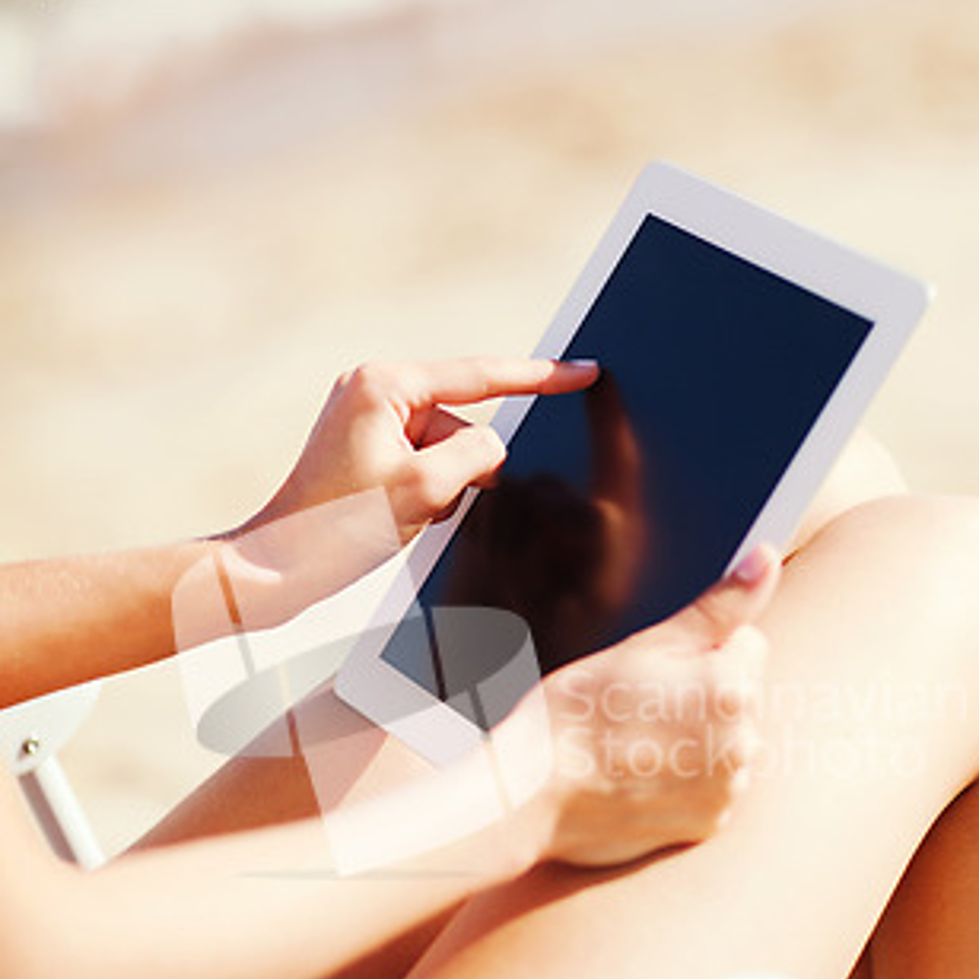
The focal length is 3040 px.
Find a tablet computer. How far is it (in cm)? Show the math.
Pixel: (637, 452)
Opposite edges: (389, 726), (834, 243)
Apparent span = √((834 − 389)² + (726 − 243)²) = 657 px
Physical span ≈ 23.5 cm
Distance from the camera = focal length × physical span / apparent span = 3040 × 23.5 / 657 = 108.7 cm
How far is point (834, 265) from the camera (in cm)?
103.7
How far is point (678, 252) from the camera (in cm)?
110.5
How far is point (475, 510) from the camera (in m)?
1.137
